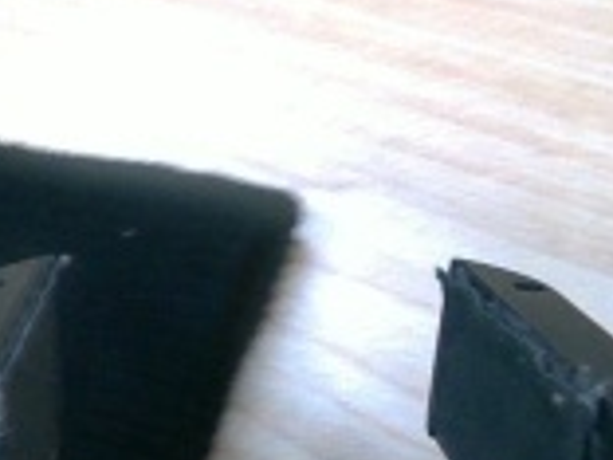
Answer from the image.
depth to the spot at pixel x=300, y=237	15.1 cm.
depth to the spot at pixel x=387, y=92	16.5 cm.
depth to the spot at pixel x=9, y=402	7.3 cm.
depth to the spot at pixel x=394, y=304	14.3 cm.
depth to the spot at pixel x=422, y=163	15.6 cm.
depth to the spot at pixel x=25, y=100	17.2 cm.
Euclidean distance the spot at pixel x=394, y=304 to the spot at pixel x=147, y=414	4.4 cm.
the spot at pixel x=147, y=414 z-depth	13.2 cm.
